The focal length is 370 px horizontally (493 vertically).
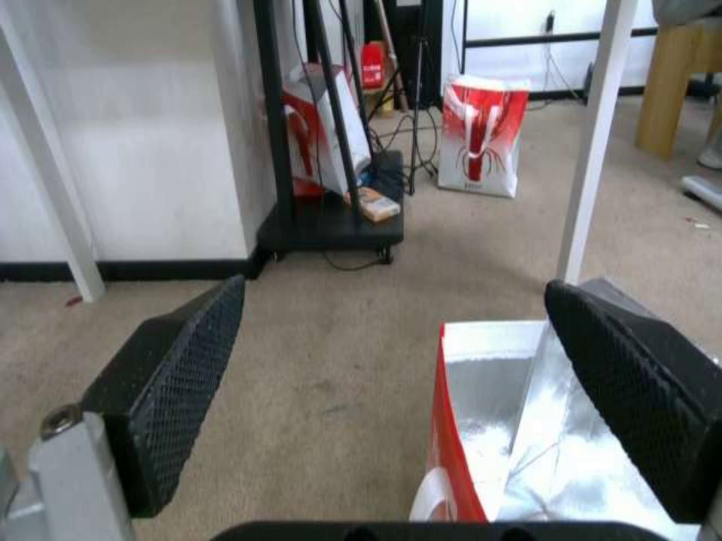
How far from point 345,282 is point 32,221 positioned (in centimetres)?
88.6

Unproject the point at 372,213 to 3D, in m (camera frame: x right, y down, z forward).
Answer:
(0.028, -0.125, 1.060)

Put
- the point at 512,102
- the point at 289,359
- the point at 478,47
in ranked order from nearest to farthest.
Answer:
the point at 289,359 → the point at 512,102 → the point at 478,47

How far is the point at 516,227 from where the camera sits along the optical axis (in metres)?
1.176

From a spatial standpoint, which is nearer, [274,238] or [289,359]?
[289,359]

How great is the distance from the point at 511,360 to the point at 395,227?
730 mm

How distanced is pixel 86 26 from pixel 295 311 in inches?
26.32

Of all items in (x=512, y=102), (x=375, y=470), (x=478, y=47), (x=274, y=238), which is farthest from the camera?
(x=478, y=47)

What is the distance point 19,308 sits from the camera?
982mm

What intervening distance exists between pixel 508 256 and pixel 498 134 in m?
0.404

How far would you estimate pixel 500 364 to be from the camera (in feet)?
1.062

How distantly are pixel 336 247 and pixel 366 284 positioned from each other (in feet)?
0.418

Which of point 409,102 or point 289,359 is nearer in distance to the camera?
point 289,359

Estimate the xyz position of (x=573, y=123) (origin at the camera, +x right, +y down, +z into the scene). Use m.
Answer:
(1.236, -0.649, 2.140)

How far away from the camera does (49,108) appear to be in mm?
886

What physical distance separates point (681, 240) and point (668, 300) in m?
0.333

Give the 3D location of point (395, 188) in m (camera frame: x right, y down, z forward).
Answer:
(0.111, -0.208, 1.237)

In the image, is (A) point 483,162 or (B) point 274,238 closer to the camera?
(B) point 274,238

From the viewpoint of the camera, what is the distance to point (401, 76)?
264.5 cm

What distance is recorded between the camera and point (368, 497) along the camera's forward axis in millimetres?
534

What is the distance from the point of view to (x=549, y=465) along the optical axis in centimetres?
42.1

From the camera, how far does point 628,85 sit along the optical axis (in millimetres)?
2616

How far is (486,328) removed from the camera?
0.311 meters
